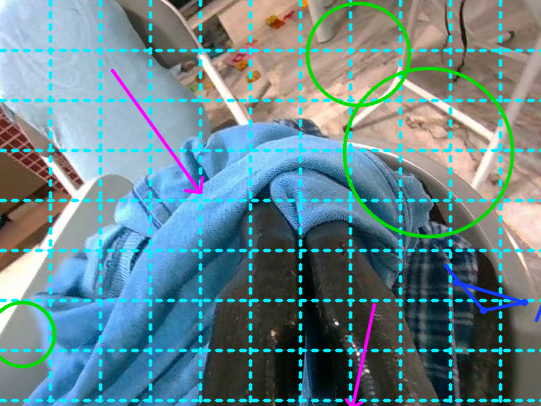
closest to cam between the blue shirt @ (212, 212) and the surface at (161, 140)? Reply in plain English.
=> The blue shirt @ (212, 212) is in front.
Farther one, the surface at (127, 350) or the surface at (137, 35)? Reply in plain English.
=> The surface at (137, 35) sits farther back.
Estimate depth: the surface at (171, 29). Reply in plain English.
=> Somewhere near 66.1 cm.
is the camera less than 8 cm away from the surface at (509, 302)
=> No.
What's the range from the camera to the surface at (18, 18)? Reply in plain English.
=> Around 57.4 cm.
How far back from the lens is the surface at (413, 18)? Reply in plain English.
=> Approximately 91.4 cm.
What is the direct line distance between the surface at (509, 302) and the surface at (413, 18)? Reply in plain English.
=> Approximately 96.6 cm.
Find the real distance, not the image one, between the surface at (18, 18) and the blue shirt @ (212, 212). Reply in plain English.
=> Looks like 69.9 cm.
